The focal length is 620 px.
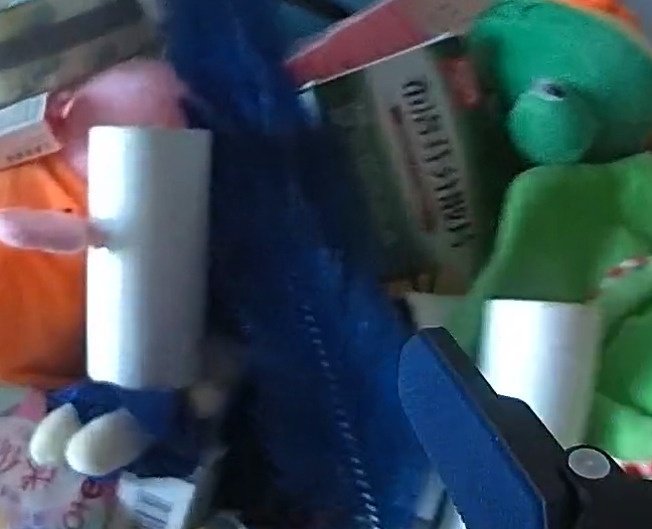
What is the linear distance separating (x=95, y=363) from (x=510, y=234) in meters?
0.172

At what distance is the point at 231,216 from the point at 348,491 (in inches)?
4.41

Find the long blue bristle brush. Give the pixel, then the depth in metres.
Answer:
(278, 193), 0.232 metres

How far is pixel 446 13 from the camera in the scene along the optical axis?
0.423 meters

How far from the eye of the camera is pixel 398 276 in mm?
281

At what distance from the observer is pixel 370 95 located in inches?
10.35

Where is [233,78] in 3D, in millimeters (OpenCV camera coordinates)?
(-38, -79, 256)

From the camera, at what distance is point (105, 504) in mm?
222

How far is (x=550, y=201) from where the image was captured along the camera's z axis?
25.6 cm

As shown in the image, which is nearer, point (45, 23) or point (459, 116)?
point (45, 23)

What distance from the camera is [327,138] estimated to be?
25.4cm

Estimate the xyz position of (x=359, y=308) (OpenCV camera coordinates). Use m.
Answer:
(0.012, 0.015, 0.219)

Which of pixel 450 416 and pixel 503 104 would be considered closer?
pixel 450 416

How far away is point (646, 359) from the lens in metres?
0.221

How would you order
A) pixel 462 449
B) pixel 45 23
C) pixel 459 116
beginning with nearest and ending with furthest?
pixel 462 449
pixel 45 23
pixel 459 116

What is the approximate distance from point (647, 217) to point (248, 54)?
0.205 metres

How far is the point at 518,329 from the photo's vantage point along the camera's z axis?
0.703 feet

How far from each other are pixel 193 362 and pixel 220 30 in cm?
14.9
